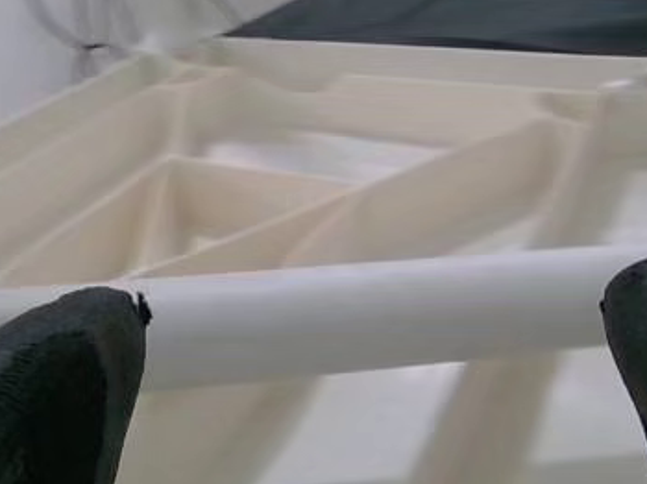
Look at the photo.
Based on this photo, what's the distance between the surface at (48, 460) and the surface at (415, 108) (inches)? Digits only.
12.7
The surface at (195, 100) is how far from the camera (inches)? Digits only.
16.3
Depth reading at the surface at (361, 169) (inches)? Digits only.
14.7
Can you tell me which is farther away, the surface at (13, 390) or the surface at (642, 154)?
surface at (642, 154)
